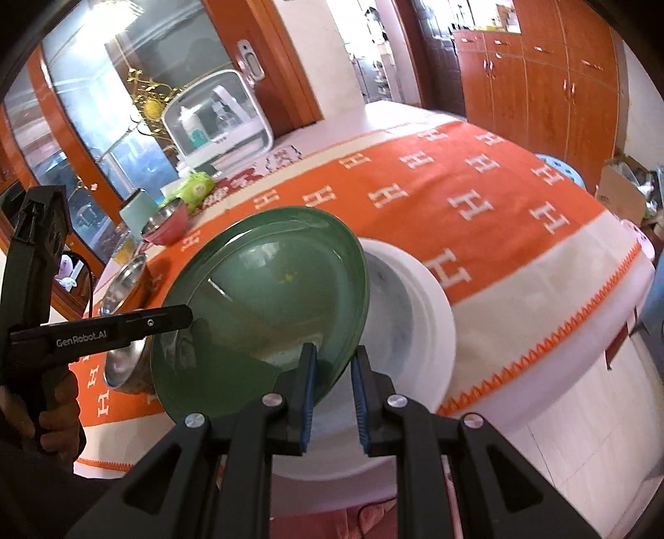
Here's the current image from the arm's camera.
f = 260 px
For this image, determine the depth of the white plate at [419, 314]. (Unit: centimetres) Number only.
18.9
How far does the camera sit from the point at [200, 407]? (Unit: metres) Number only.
0.136
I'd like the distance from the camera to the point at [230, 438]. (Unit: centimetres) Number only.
6.2
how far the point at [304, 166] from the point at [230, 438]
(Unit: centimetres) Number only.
49.7
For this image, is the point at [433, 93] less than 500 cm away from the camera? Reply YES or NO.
YES
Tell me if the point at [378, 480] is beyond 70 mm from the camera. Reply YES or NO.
YES
